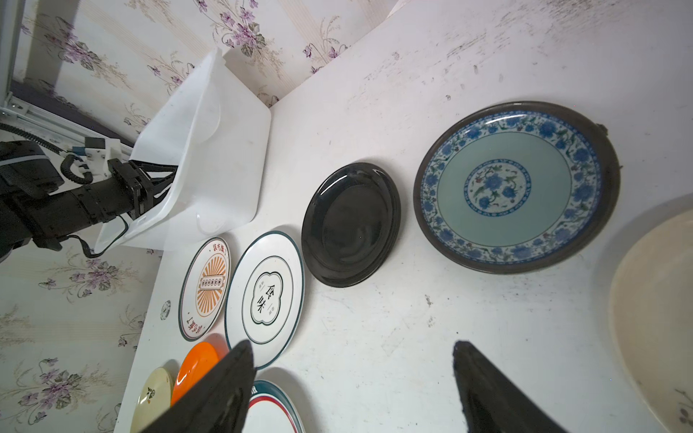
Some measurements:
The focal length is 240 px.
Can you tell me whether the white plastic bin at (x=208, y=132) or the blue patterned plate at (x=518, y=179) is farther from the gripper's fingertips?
the white plastic bin
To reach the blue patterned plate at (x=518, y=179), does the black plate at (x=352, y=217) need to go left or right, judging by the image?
right
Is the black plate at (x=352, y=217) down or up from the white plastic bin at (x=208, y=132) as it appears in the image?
down
